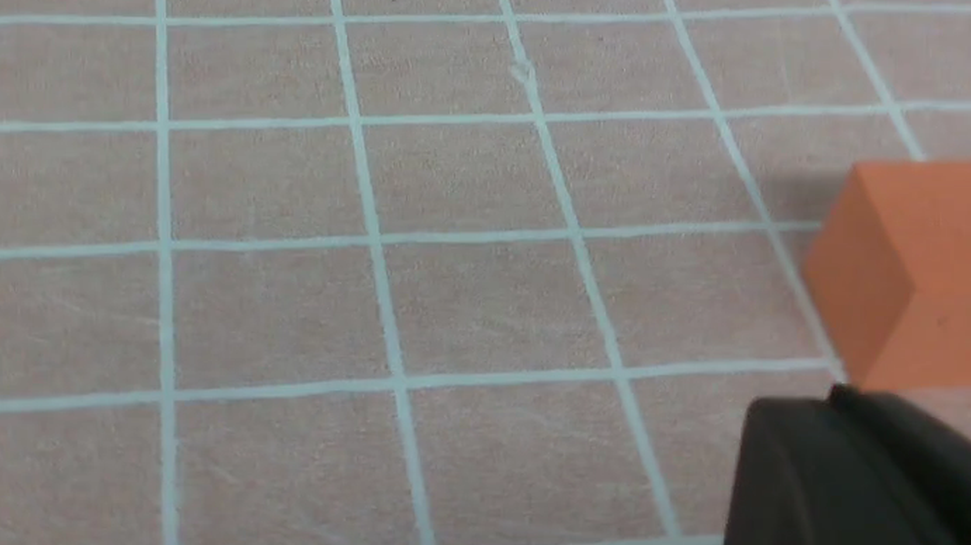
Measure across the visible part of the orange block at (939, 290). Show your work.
Physical size ~ 4.7 cm
Endpoints: (939, 162), (939, 385)
Size in the image = 385 - 162 = 223 px
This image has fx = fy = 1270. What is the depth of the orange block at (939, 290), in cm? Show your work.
Distance = focal length * physical size / size in the image = 1270 * 4.7 / 223 = 26.8 cm
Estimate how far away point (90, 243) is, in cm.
28.4
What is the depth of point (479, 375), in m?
0.268
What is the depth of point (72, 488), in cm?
24.3
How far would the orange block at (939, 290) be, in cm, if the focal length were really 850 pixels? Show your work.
Distance = focal length * physical size / size in the image = 850 * 4.7 / 223 = 17.9 cm
